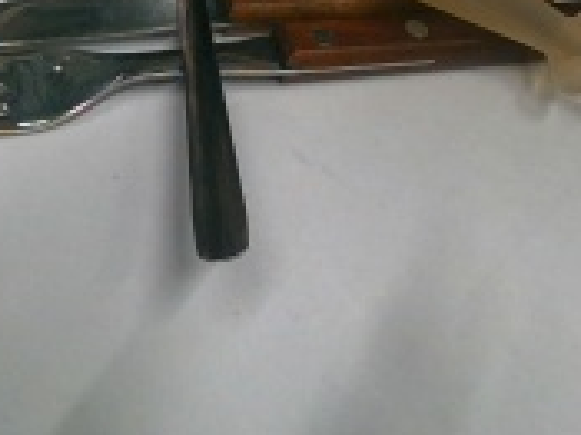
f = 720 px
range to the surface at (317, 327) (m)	0.144
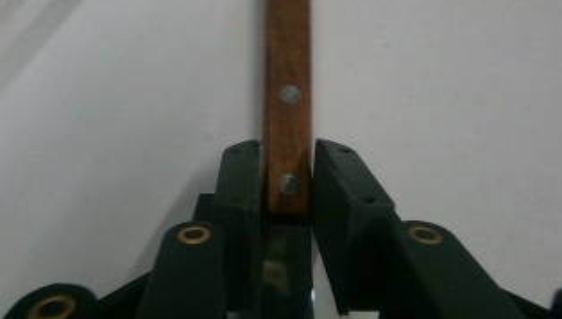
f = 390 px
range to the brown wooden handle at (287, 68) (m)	0.103
